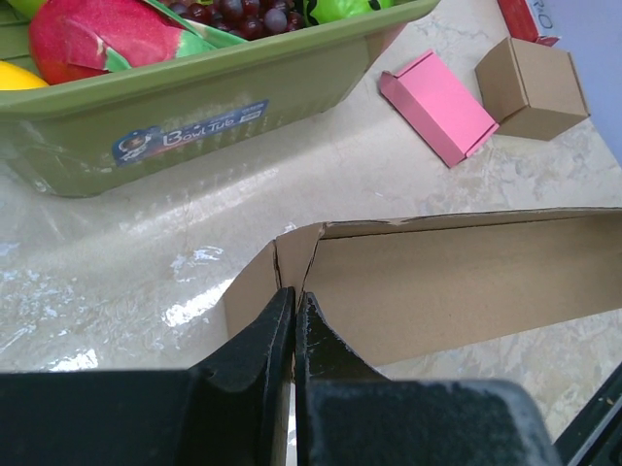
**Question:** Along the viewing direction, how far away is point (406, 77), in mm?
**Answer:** 440 millimeters

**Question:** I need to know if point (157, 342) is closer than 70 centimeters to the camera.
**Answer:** Yes

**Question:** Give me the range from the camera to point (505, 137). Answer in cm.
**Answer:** 50.7 centimeters

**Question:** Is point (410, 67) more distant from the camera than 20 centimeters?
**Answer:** Yes

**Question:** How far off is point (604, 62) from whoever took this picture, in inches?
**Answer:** 22.9 inches

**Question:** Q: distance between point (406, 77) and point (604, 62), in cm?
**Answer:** 37.8 centimeters

